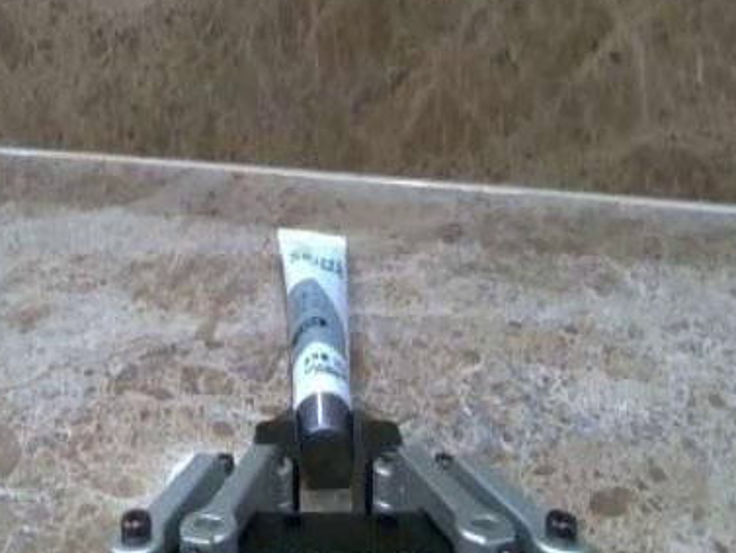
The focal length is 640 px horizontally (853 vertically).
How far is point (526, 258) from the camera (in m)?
0.309
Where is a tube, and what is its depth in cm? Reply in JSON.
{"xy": [315, 256], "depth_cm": 27.6}
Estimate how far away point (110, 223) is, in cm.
34.3
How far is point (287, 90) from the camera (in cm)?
35.8
